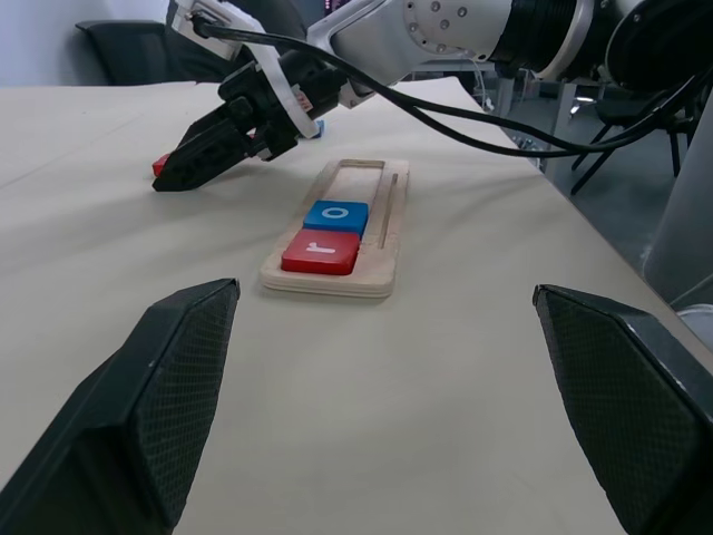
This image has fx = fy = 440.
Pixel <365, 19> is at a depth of 263mm.
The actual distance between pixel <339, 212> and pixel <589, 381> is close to 177mm.
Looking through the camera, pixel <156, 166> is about 301mm away.
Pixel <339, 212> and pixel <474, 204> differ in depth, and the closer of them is pixel <339, 212>.
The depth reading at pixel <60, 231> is 250mm.
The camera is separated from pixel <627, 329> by 71mm.
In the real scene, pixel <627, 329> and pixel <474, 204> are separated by 213mm, point to point.
